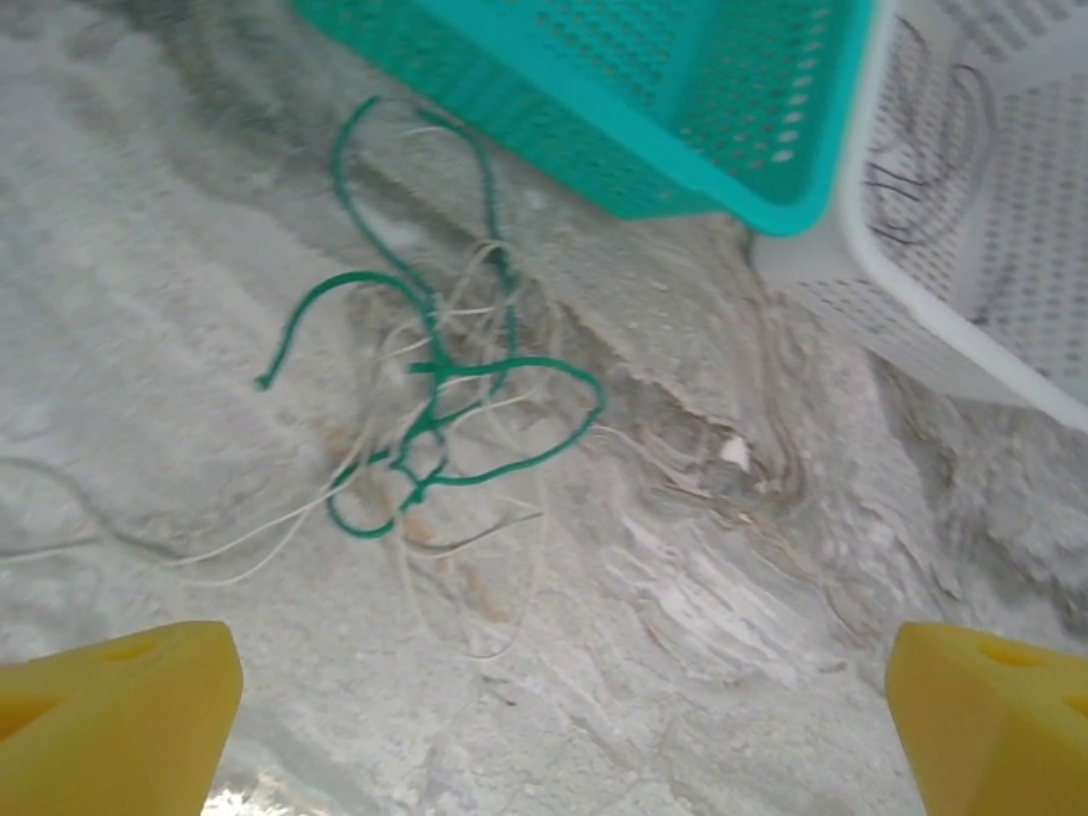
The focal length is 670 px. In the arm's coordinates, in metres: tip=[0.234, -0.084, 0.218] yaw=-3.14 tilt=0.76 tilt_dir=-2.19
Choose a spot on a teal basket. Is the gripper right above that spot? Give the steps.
Teal basket: at (658, 106)
Where the gripper would land: (319, 562)
Offset right in the picture: about 0.167 m
Offset up in the picture: about 0.245 m
Picture right, in the arm's axes = (cos(yaw), sin(yaw)) = (cos(-3.14), sin(-3.14)) = (-1.000, -0.002)
Picture up, in the arm's axes = (-sin(yaw), cos(yaw)) = (0.002, -1.000)
Move = offset right * picture right + offset up * picture up = 0.167 * (-1.000, -0.002) + 0.245 * (0.002, -1.000) = (-0.167, -0.245) m
Goal = tip + move = (0.234, -0.084) + (-0.167, -0.245) = (0.067, -0.329) m
Distance to move = sqrt((-0.167)^2 + (-0.245)^2) = 0.297 m
Lined up (within 0.02 m)? 0.297 >= 0.02, so no
